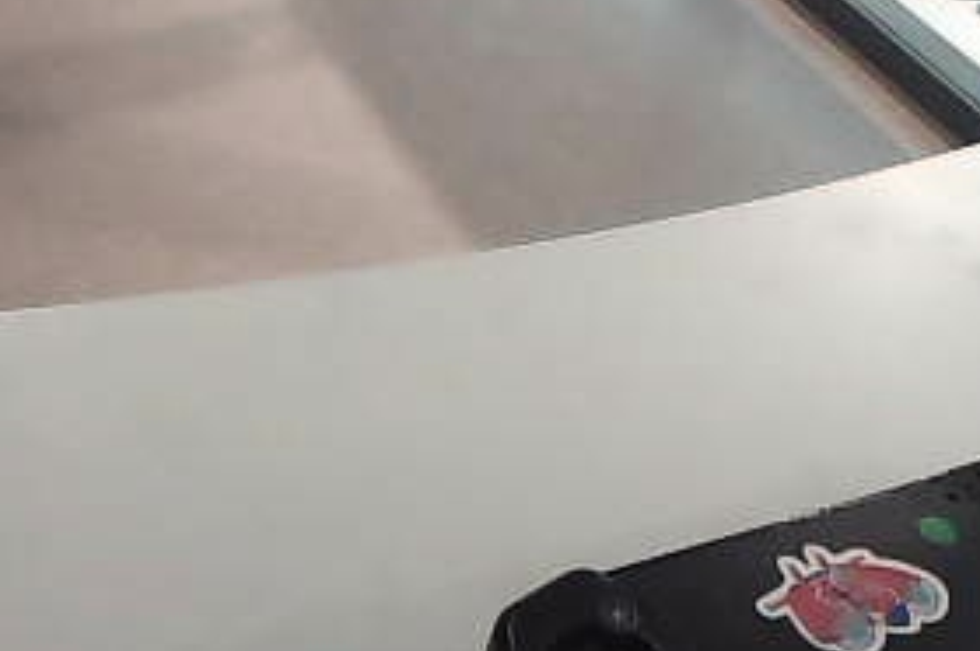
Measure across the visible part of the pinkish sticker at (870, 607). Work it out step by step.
Real size ≈ 3.5 cm
Edge pixels: (782, 576), (920, 625)
Size in pixels = sqrt((920 - 782)^2 + (625 - 576)^2) = 146 px
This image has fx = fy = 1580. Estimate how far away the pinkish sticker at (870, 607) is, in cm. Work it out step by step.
Depth = focal length * real size / size in pixels = 1580 * 3.5 / 146 = 37.9 cm
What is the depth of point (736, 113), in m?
1.959
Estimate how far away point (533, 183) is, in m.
1.768
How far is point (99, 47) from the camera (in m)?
1.823
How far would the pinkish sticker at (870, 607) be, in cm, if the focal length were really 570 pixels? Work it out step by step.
Depth = focal length * real size / size in pixels = 570 * 3.5 / 146 = 13.7 cm
